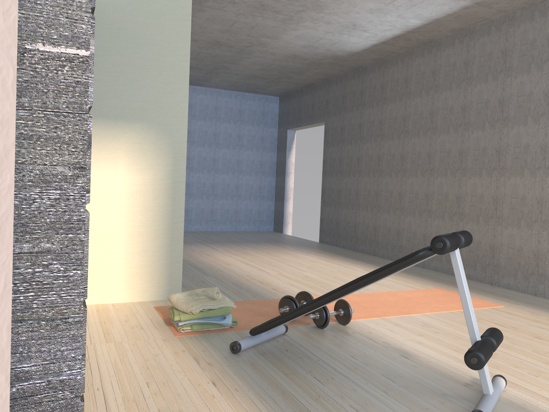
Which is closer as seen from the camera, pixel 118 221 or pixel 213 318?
pixel 213 318

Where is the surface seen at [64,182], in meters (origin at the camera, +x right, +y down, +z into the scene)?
(-0.27, -0.03, 0.60)

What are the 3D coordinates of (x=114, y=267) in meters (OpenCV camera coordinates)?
(-1.19, 0.46, 3.54)

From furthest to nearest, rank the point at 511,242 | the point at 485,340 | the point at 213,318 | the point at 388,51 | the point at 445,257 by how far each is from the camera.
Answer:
the point at 388,51 > the point at 445,257 > the point at 511,242 > the point at 213,318 > the point at 485,340

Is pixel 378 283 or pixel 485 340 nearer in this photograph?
pixel 485 340

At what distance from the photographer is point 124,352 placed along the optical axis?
2545mm

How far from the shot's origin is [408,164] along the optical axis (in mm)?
6135

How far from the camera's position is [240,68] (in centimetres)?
752

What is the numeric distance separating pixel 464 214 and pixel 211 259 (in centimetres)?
297

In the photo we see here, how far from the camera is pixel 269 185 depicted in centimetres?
979

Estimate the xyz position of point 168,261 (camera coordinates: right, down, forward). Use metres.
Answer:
(-0.83, 0.43, 3.71)

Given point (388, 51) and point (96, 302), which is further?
point (388, 51)

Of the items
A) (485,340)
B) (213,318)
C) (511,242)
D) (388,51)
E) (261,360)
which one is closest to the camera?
(485,340)

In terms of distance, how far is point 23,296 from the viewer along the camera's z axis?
0.59 meters

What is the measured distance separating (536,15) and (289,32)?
2.61 m

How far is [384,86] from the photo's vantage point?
21.7ft

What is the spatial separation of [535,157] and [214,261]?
11.8 ft

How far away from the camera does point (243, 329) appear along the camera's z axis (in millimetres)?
3047

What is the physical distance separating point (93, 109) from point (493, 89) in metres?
3.94

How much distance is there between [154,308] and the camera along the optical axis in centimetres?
345

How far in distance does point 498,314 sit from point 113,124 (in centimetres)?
329

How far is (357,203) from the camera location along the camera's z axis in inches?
281

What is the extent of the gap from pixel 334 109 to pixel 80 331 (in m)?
7.49
